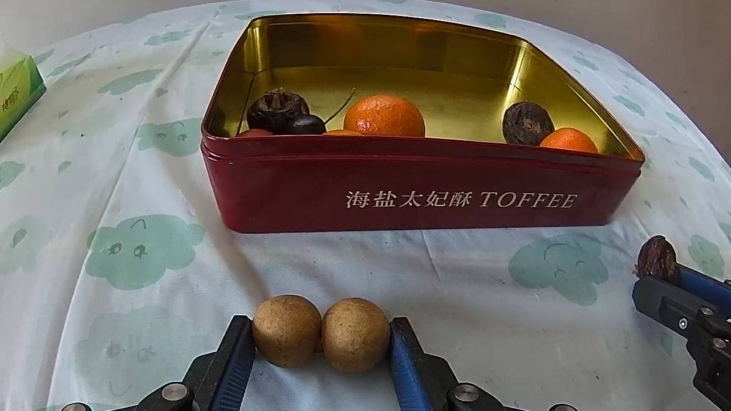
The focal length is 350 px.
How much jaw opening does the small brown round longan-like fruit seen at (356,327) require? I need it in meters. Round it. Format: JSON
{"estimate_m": 0.02}

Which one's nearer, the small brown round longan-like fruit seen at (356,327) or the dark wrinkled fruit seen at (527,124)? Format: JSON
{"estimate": "small brown round longan-like fruit"}

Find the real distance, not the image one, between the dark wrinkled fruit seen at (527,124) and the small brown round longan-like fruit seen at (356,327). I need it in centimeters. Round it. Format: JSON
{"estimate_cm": 18}

